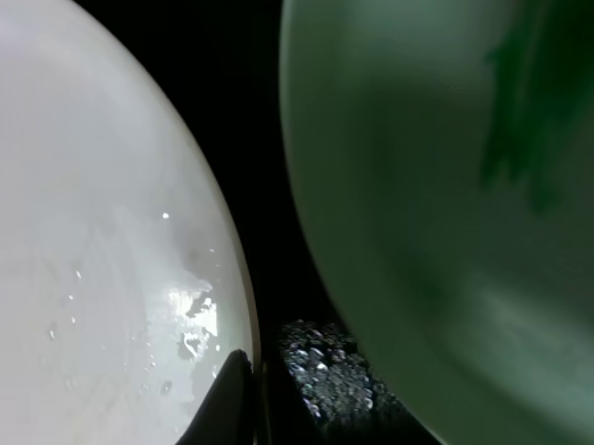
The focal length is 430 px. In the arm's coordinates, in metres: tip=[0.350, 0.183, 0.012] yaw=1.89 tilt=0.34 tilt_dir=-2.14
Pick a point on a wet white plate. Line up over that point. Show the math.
Wet white plate: at (25, 257)
Where the gripper would land: (257, 360)
Error right in the image ≈ -0.067 m
Error up in the image ≈ 0.022 m
Image right, in the arm's axes = (cos(yaw), sin(yaw)) = (cos(1.89), sin(1.89)) = (-0.314, 0.949)
Image up, in the arm's axes = (-sin(yaw), cos(yaw)) = (-0.949, -0.314)
Move = error right * image right + error up * image up = -0.067 * (-0.314, 0.949) + 0.022 * (-0.949, -0.314) = (0.000, -0.070) m
Goal = tip + move = (0.350, 0.183) + (0.000, -0.070) = (0.350, 0.113) m
Distance to move = sqrt(0.000^2 + (-0.070)^2) = 0.070 m
Lined up before the move (within 0.02 m)? 0.070 >= 0.02, so no
